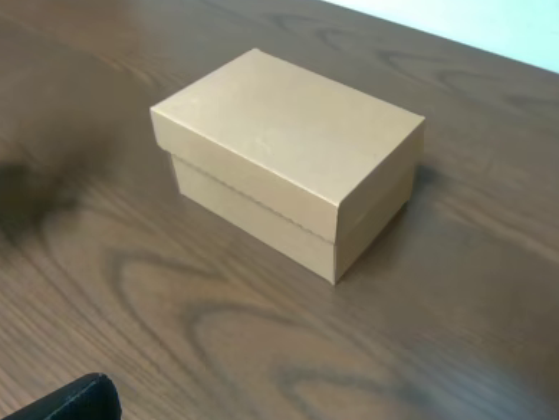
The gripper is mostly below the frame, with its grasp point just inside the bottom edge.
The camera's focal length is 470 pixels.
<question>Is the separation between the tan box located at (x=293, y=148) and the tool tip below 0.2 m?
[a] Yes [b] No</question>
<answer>[b]</answer>
